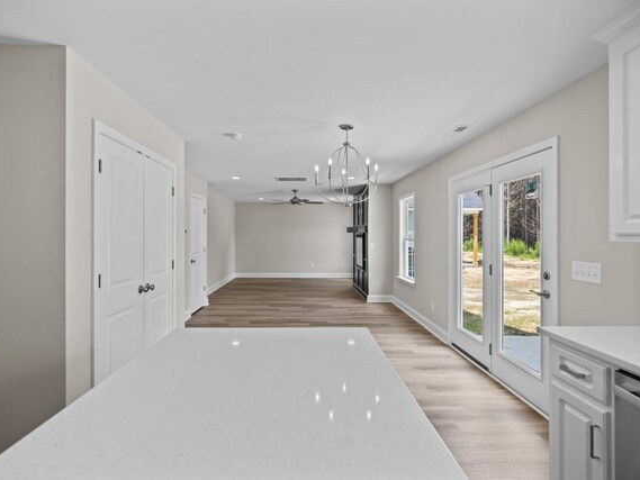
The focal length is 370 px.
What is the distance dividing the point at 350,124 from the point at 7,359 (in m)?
2.88

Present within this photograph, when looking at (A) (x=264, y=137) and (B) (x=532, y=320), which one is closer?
(B) (x=532, y=320)

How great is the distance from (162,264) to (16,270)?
1.29 m

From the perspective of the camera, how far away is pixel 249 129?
135 inches

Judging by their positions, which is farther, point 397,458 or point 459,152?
point 459,152

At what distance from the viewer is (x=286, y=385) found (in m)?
1.06

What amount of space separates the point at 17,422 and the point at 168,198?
1.95 metres

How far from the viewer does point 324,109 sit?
9.53ft

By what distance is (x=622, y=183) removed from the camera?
5.82 feet

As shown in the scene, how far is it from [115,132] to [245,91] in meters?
0.91

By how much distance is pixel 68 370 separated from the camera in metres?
1.95

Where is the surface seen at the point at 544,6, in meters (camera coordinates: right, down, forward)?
(0.98, -1.02, 1.63)

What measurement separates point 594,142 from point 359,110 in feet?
5.13

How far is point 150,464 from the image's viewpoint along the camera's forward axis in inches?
26.9

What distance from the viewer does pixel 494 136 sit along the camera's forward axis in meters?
3.37

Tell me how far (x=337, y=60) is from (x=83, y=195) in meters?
1.66

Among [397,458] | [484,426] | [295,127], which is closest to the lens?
[397,458]

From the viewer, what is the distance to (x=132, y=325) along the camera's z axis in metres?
2.63

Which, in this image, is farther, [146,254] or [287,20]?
[146,254]

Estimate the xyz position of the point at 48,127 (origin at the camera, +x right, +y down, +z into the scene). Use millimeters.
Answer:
(-1457, -604, 1935)

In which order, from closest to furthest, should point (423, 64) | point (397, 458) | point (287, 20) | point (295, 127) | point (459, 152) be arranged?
point (397, 458)
point (287, 20)
point (423, 64)
point (295, 127)
point (459, 152)

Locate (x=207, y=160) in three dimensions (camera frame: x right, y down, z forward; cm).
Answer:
(-147, -104, 476)

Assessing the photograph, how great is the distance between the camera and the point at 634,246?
2008mm
